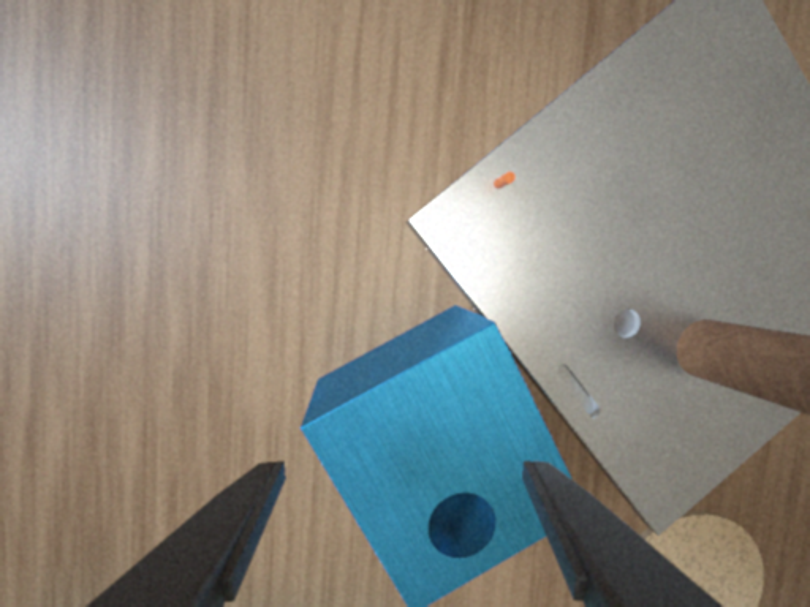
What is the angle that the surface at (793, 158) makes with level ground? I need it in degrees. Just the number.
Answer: 0
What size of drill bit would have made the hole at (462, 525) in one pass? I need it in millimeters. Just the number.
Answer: 25
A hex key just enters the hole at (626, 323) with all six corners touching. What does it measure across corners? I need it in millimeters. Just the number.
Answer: 14
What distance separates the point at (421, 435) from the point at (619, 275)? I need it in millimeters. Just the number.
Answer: 123
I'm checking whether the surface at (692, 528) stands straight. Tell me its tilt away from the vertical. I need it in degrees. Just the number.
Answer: 90
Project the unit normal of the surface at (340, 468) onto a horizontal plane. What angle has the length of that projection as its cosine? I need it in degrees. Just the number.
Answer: 90
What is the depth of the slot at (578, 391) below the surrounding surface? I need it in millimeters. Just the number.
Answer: 5
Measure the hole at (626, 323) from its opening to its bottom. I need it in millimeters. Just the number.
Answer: 4
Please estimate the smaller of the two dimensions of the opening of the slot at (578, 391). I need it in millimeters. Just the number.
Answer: 6
